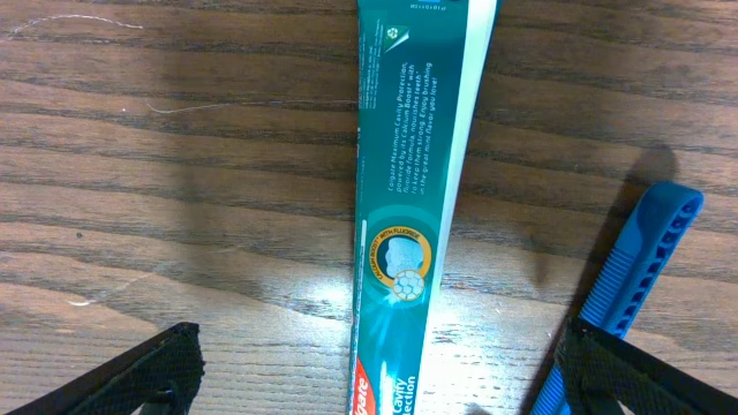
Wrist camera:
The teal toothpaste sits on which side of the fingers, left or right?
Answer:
right
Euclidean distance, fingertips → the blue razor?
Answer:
about 7.9 cm
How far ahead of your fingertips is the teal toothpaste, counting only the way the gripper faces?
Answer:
about 1.9 cm
